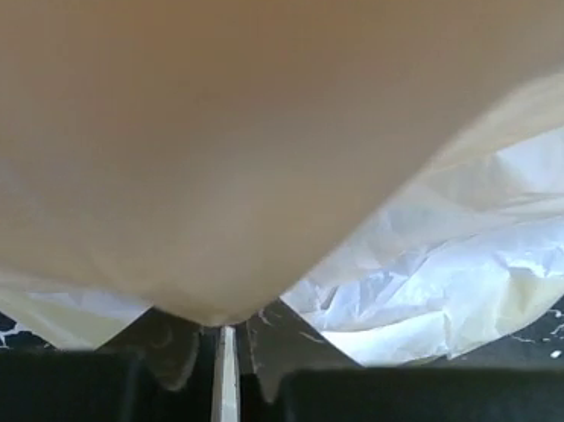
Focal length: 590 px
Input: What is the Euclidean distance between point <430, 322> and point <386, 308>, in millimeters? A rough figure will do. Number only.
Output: 19
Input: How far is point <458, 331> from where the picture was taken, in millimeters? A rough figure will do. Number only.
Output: 227
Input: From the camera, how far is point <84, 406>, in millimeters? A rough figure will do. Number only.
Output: 32
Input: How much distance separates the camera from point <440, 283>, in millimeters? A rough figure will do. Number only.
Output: 220
